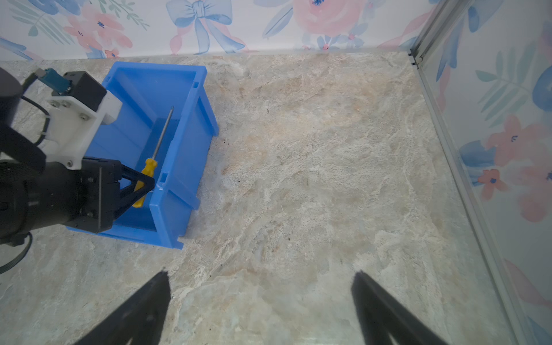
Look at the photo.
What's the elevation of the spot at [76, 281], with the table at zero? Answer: It's 0.0 cm up.
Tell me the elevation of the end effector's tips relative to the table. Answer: I'd estimate 20.3 cm.
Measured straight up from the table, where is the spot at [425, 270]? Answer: Its height is 0.0 cm.
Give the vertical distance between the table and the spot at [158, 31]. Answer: Its height is 3.7 cm.
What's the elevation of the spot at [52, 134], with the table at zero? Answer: Its height is 16.2 cm.
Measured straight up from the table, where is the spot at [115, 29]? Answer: It's 4.7 cm up.
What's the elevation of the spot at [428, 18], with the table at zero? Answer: It's 4.4 cm up.
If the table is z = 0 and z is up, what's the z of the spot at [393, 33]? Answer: Its height is 1.8 cm.
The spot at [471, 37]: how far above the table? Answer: Its height is 6.2 cm.
